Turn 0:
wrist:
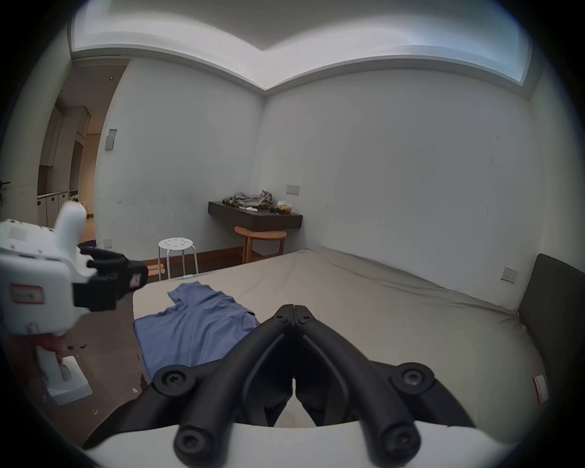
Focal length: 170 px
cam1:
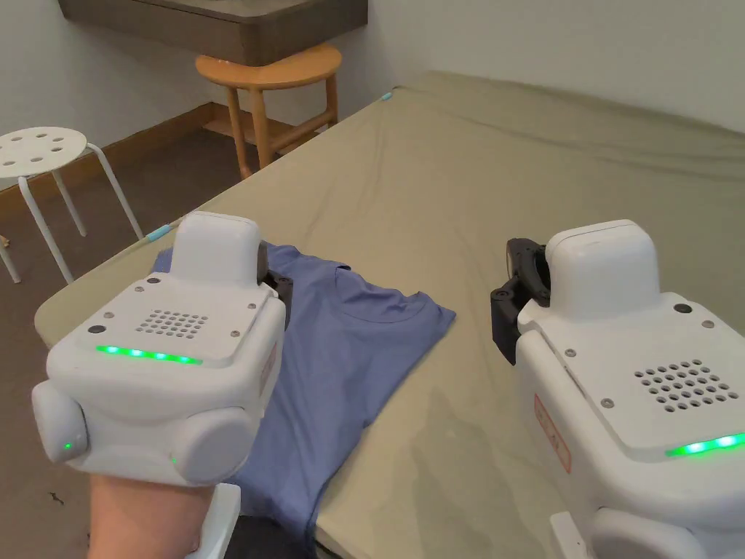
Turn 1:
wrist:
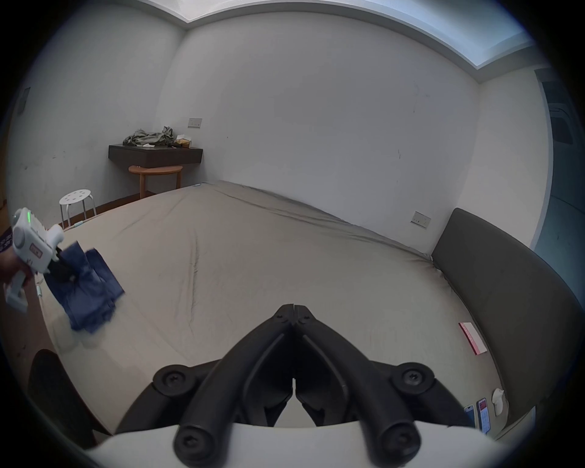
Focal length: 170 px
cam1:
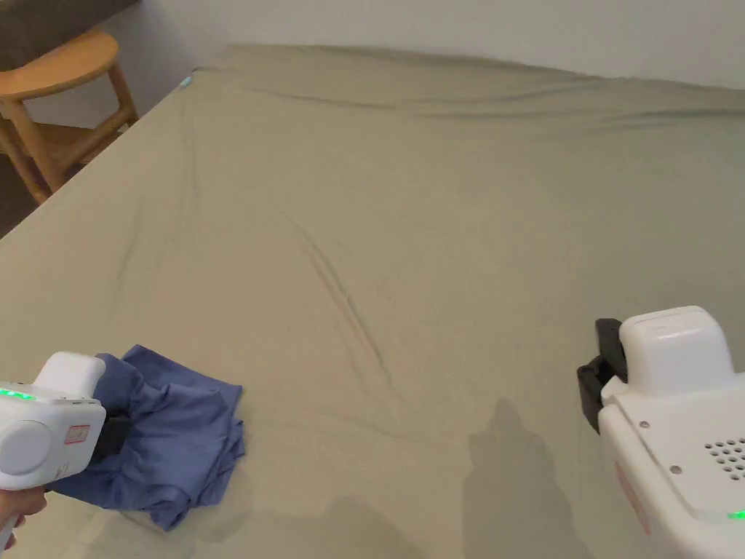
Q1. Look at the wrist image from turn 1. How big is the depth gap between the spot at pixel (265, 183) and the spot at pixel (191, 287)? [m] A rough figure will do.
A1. 1.0 meters.

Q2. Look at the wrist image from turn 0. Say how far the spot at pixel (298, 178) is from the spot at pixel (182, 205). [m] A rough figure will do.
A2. 1.3 meters.

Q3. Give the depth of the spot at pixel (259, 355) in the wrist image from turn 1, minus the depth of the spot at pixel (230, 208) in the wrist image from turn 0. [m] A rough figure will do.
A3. -1.5 meters.

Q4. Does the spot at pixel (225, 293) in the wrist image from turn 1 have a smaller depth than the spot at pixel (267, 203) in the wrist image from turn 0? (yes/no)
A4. Yes.

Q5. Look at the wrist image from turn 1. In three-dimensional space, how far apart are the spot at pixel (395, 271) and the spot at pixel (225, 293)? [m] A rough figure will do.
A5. 0.8 meters.

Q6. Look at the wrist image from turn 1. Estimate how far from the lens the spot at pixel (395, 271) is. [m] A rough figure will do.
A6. 0.8 meters.

